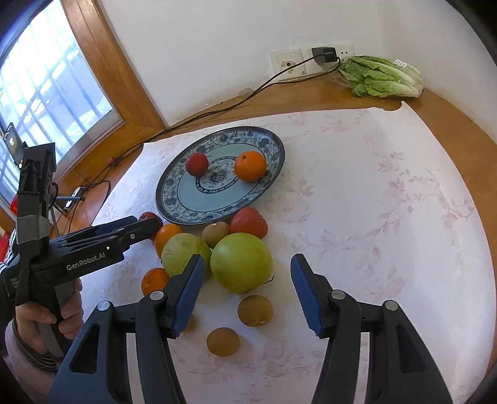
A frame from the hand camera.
To drag the plugged charger away from the orange @ column 250, row 166, should I pull it rightward in the picture?
=> yes
If the red fruit @ column 249, row 222 and the plugged charger were accidentally swapped, on which side of the red fruit @ column 249, row 222 would the plugged charger then be, right or left?
=> left
If the two objects were actually the same size, which would look smaller in the image, the plugged charger or the red fruit @ column 249, row 222?
=> the plugged charger
Would the camera flash's light be stronger by the time it reached the red pomegranate than at the red fruit @ column 249, row 222?
=> no
If depth keying removed only the more distant of the plugged charger and the orange @ column 250, row 166, would the orange @ column 250, row 166 stay in the picture?
=> yes
